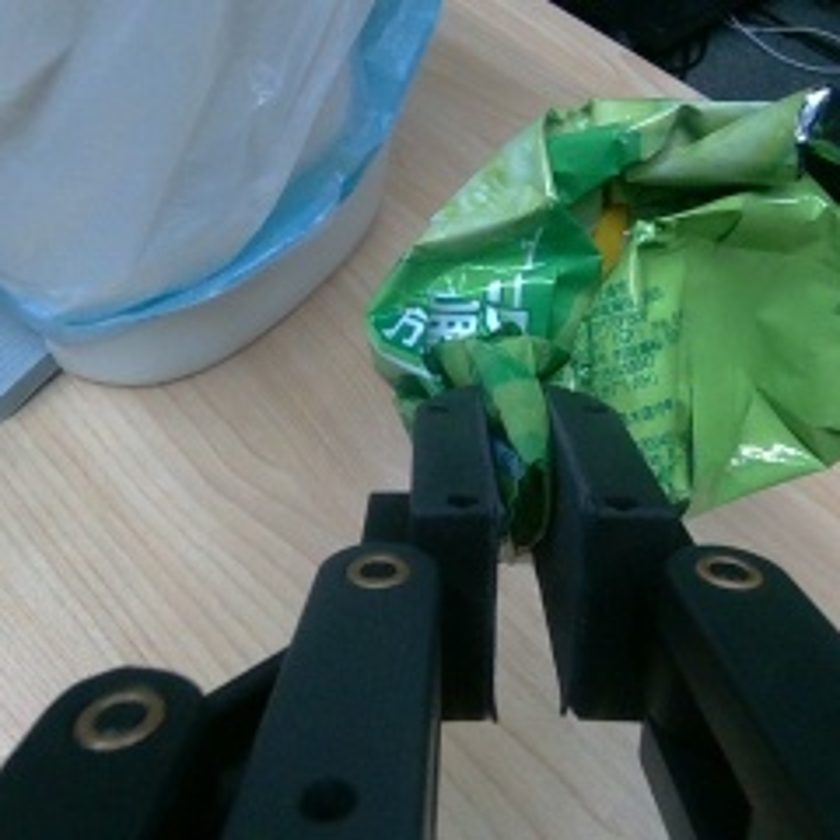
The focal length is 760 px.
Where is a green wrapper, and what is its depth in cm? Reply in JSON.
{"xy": [785, 299], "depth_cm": 12.1}
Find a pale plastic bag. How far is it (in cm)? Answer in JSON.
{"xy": [92, 148], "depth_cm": 17.9}
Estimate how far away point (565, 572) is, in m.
0.086
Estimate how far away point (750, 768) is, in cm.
5.4
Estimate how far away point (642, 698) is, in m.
0.080
